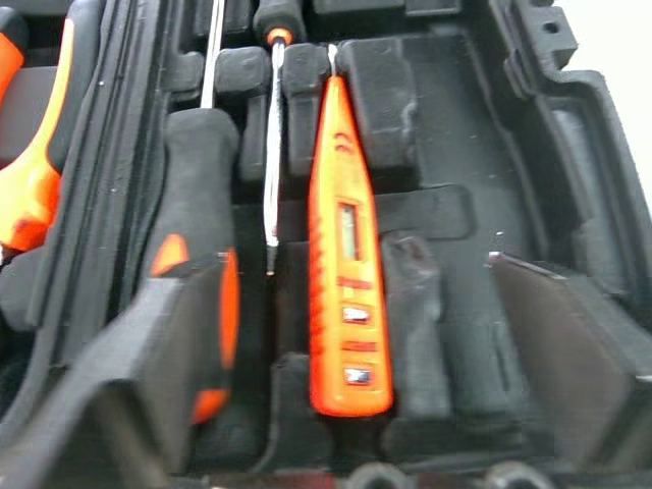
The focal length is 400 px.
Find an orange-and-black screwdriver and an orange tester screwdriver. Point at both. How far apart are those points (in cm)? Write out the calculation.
Orange-and-black screwdriver: at (31, 180), depth ≈ 12.1 cm
Orange tester screwdriver: at (349, 336), depth ≈ 9.5 cm
Offset in the image plane ≈ 10.4 cm
Depth offset = 12.1 - 9.5 = 2.6 cm
Distance = √(offset in the image plane² + depth offset²) = √(10.4² + 2.6²) = 10.7 cm
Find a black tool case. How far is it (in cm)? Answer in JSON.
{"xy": [514, 226], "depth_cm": 12.6}
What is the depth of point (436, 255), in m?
0.124
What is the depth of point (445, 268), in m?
0.122
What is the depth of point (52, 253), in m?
0.108
